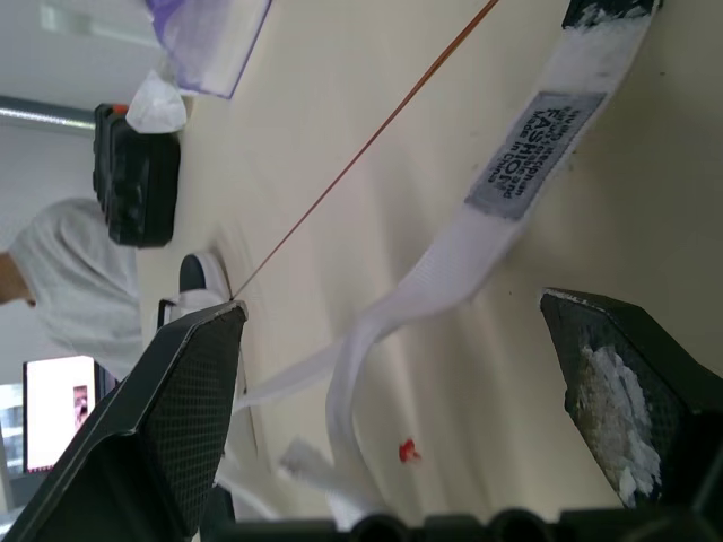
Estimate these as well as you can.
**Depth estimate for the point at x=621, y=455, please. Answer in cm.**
7.1 cm.

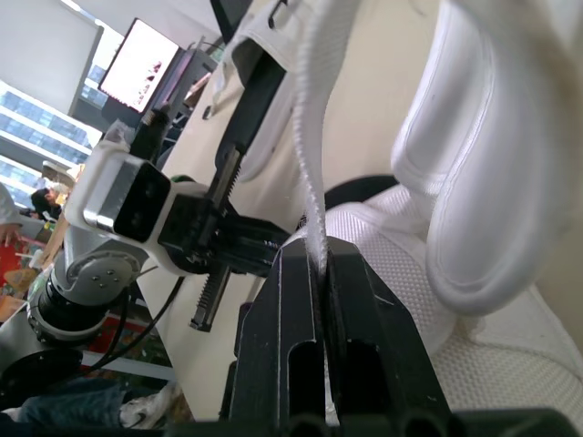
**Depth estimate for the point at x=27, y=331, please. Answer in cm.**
31.5 cm.

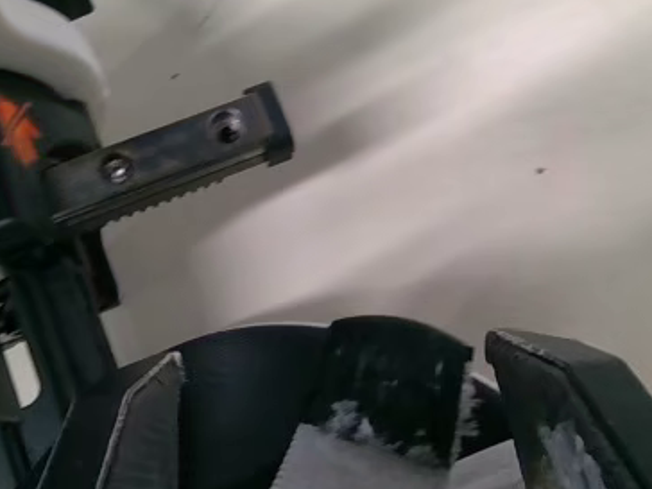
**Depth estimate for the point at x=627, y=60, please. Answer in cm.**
15.8 cm.

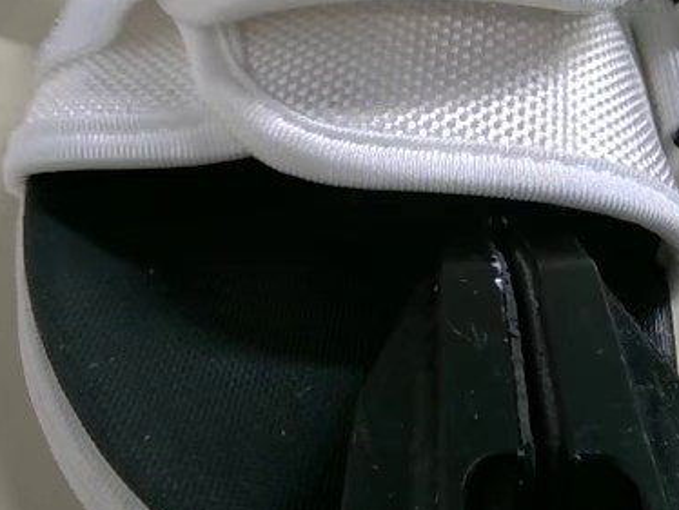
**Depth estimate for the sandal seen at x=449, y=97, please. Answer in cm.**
8.1 cm.

